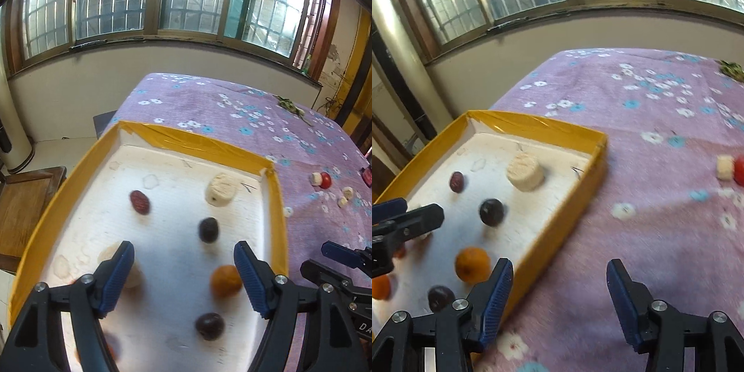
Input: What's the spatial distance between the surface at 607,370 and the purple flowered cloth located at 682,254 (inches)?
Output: Around 4.1 inches.
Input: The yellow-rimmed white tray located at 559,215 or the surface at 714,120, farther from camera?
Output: The surface at 714,120.
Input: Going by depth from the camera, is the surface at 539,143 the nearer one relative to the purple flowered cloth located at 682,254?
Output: No.
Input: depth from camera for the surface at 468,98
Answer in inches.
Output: Around 65.1 inches.
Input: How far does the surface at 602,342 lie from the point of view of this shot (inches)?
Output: Around 4.6 inches.
